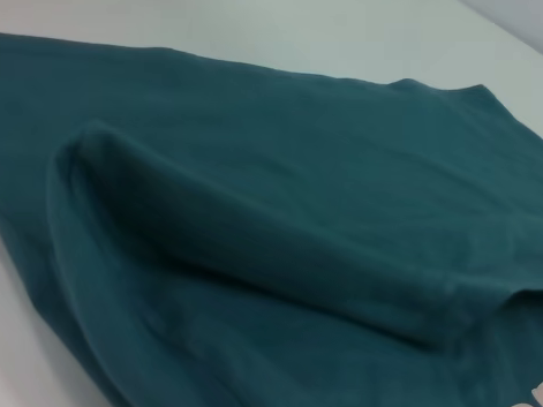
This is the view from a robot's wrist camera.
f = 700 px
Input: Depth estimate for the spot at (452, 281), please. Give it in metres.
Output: Depth: 0.338 metres.
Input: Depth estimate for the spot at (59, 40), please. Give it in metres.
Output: Depth: 0.470 metres.
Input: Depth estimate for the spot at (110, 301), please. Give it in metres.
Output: Depth: 0.269 metres.
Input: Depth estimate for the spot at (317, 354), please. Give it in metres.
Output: Depth: 0.299 metres.
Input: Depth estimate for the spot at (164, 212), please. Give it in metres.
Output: Depth: 0.302 metres.
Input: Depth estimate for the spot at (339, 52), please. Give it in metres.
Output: Depth: 0.681 metres.
